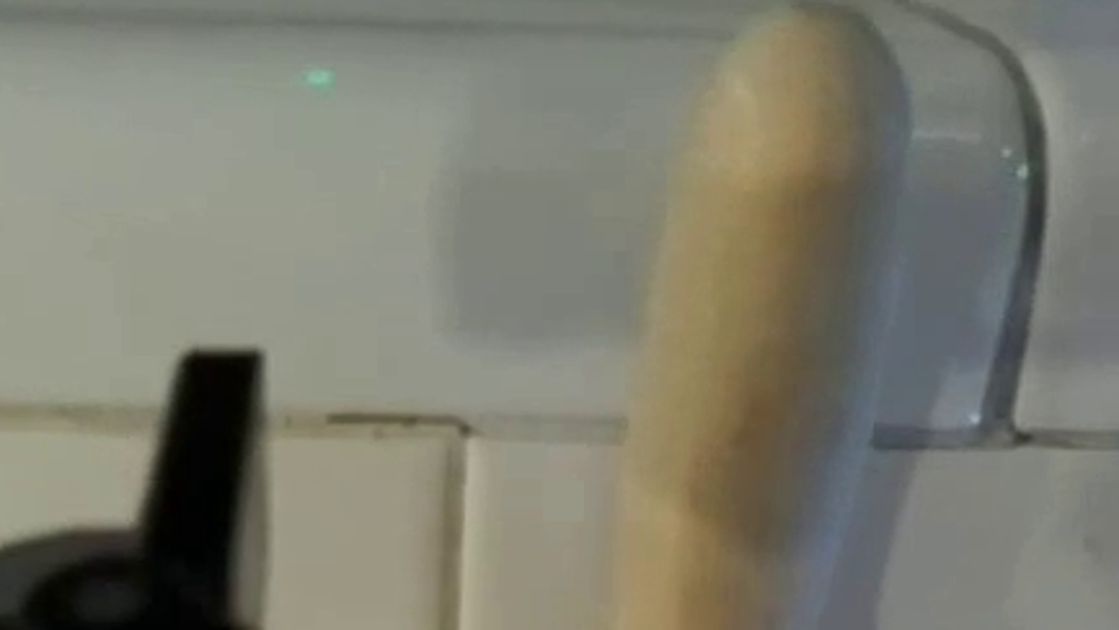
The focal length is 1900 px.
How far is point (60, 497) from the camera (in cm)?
21.8
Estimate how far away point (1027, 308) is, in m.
0.211
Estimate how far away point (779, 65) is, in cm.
17.4
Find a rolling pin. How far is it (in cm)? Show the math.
Pixel: (773, 259)
Edge pixels: (628, 419), (862, 458)
Span in pixels = √((862 - 628)² + (458 - 419)²) = 237 px
Actual span ≈ 2.3 cm
Distance from the camera = focal length × actual span / span in pixels = 1900 × 2.3 / 237 = 18.4 cm
